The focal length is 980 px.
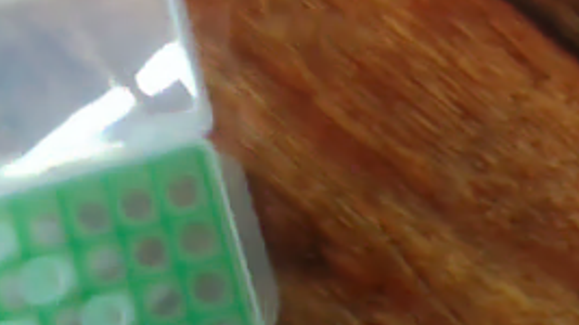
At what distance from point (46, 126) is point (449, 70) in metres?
0.198

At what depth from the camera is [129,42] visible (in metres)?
0.477

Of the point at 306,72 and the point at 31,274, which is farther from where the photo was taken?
the point at 306,72

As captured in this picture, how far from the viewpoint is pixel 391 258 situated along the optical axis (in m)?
0.473

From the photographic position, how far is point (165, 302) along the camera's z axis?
0.345 m

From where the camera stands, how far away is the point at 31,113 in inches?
18.88

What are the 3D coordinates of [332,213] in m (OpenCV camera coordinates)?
(0.021, 0.025, 0.475)

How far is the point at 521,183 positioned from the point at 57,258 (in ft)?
0.757

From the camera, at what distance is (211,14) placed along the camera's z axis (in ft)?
1.580

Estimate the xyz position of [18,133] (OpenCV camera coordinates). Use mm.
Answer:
(-132, -14, 480)

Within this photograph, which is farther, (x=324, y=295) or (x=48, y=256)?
(x=324, y=295)

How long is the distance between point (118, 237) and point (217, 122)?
14.5cm

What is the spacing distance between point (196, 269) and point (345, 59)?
169 millimetres

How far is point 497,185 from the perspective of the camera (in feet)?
1.541

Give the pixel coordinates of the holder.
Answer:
[74, 306]

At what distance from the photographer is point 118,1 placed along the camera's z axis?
18.79 inches

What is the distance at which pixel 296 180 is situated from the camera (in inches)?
18.78
